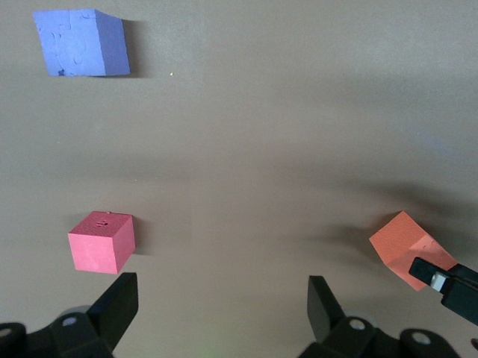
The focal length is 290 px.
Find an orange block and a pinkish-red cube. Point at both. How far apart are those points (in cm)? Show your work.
Orange block: at (407, 246), depth ≈ 33.9 cm
Pinkish-red cube: at (102, 242), depth ≈ 37.0 cm
Difference in the image plane ≈ 37.4 cm
Depth difference = 37.0 − 33.9 = 3.1 cm
Distance = √(difference in the image plane² + depth difference²) = √(37.4² + 3.1²) = 37.5 cm
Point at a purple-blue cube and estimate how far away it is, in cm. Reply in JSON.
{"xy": [78, 42], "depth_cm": 28.1}
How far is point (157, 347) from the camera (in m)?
0.522
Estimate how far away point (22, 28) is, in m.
0.334
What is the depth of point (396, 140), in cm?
35.0
